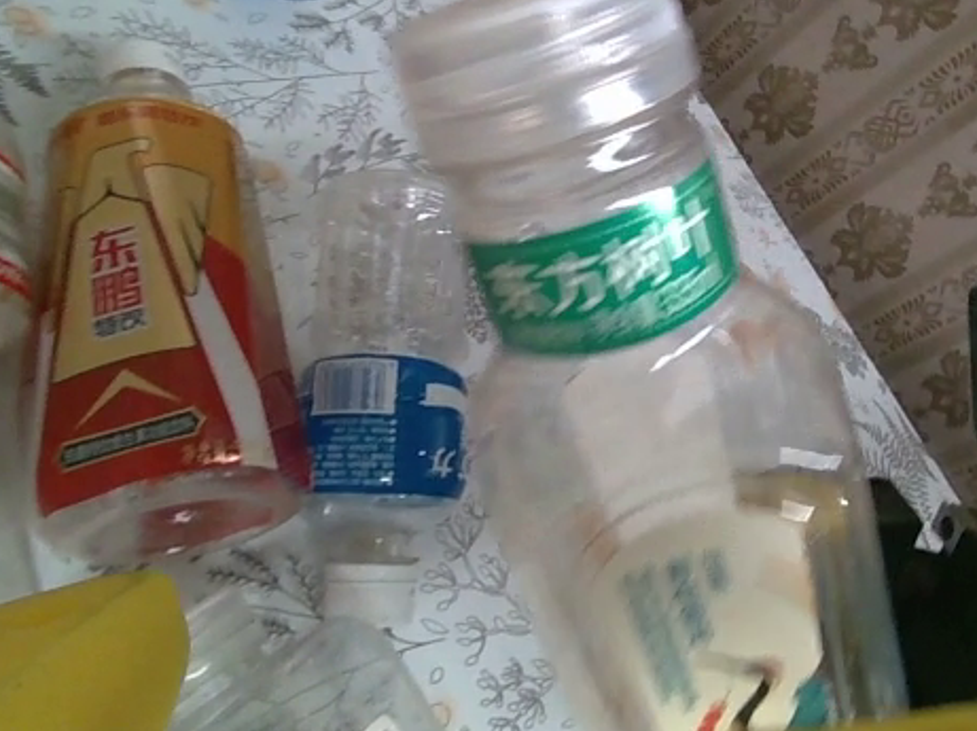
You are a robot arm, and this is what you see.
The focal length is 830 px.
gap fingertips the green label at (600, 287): 4.0 cm
